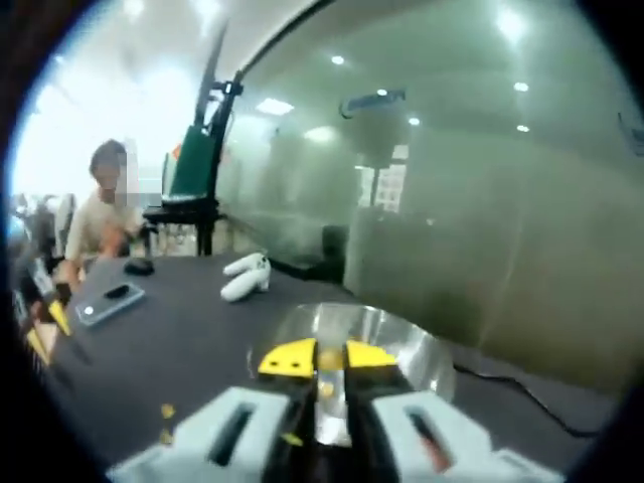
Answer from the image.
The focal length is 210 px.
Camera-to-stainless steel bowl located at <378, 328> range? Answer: 245 millimeters
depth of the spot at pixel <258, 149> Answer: 1071 millimeters
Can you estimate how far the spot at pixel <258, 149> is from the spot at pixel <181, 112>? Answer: 3259 millimeters
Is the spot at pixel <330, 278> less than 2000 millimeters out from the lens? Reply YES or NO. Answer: YES
